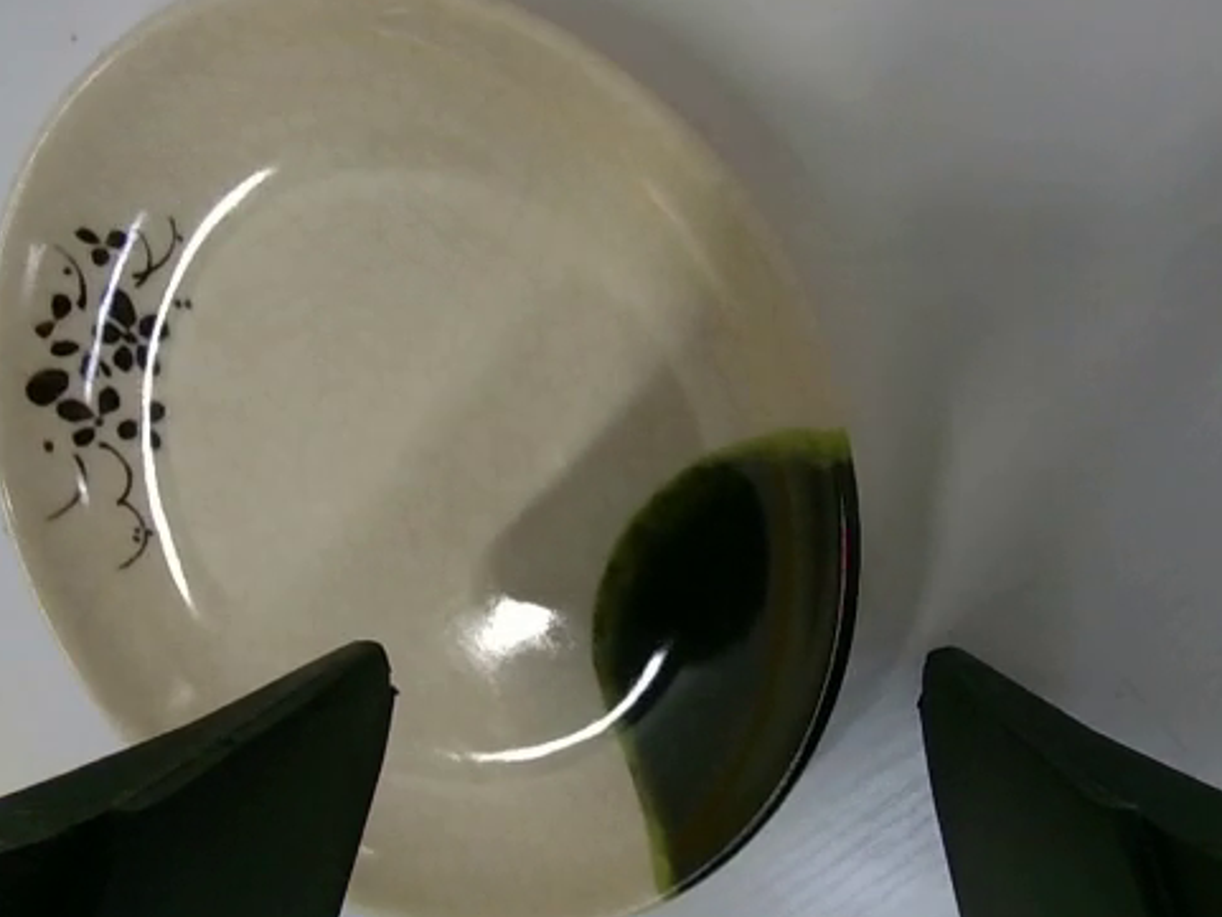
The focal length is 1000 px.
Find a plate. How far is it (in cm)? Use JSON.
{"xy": [395, 339], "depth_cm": 15.8}
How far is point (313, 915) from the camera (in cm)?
12.1
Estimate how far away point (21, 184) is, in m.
0.163
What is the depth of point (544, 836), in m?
0.178
